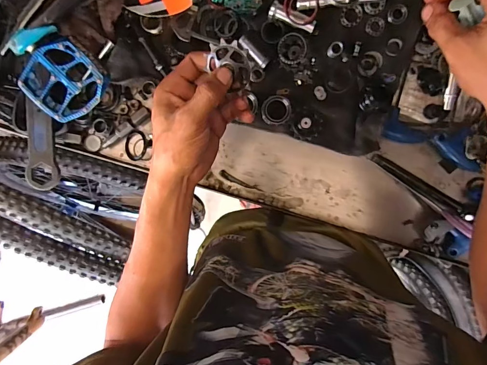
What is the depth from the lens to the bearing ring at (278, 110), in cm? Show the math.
Edge pixels: (276, 95), (276, 126)
Real span parallel to the image plane ≈ 4.8 cm
Apparent span = 126 − 95 = 31 px
Focal length ≈ 330 px
Distance = focal length × real span / apparent span = 330 × 4.8 / 31 = 51.1 cm
